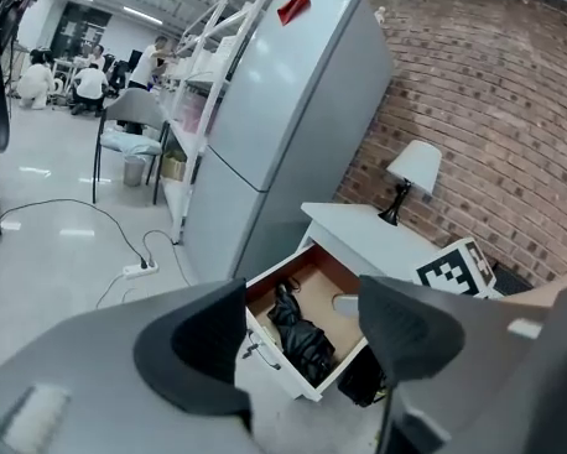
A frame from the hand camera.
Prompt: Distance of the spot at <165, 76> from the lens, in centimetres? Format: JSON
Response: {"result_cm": 214.1}

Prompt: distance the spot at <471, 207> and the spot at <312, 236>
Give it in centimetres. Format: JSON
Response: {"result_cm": 75.0}

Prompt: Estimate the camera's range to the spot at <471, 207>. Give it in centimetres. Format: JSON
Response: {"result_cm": 59.0}

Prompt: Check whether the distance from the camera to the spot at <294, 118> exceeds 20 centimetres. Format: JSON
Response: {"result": true}

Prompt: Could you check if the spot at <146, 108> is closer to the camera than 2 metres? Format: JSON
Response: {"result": true}

